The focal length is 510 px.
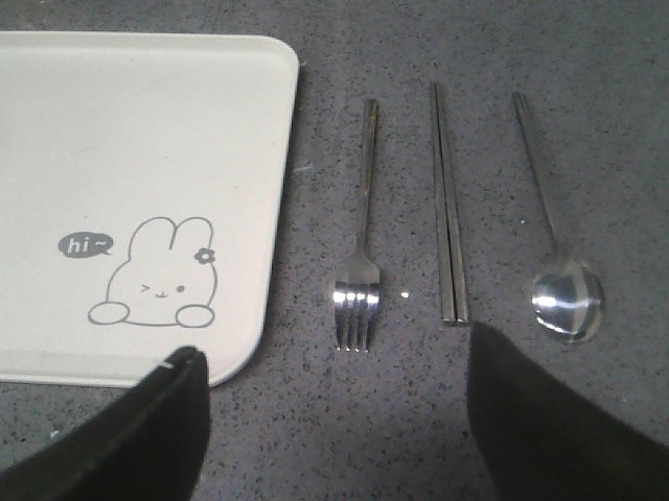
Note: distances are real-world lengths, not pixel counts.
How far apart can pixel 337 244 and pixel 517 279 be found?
0.102m

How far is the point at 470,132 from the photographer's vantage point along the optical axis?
0.345 metres

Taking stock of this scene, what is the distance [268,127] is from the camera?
350mm

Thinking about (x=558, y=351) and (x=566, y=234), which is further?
(x=566, y=234)

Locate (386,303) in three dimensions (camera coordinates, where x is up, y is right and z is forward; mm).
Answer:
(-35, 30, 279)

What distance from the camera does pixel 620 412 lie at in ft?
0.801

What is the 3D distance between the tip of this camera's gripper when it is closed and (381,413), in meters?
0.142

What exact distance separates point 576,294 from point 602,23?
0.815 ft

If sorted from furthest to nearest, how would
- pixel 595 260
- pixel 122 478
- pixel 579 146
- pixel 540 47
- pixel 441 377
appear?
pixel 540 47 > pixel 579 146 > pixel 595 260 > pixel 441 377 > pixel 122 478

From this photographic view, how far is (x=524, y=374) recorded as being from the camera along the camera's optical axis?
0.307 feet

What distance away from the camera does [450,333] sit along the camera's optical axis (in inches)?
10.56

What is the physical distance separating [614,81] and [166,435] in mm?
387

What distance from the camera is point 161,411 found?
88mm

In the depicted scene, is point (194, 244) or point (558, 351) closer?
point (558, 351)

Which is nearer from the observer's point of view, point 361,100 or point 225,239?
point 225,239

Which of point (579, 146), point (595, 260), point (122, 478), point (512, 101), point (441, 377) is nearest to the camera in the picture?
point (122, 478)

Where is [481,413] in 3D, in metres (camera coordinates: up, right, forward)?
(-0.037, 0.032, 0.110)

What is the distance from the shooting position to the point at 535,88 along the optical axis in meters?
0.366

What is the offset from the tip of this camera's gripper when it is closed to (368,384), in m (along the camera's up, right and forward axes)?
(-0.040, 0.015, 0.138)

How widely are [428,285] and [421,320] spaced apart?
0.072ft

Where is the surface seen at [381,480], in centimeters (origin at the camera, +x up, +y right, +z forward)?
(-10.8, 2.2, 23.1)

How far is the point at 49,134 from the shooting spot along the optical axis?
35.2 centimetres

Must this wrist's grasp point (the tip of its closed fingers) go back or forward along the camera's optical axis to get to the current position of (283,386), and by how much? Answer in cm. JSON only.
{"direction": "forward", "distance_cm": 13.9}

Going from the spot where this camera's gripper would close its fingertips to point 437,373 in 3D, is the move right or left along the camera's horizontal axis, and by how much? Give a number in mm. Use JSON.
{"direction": "right", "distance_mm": 50}

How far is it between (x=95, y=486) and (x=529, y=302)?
0.820ft

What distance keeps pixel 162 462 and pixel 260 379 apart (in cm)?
17.2

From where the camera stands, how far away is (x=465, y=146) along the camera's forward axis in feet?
1.109
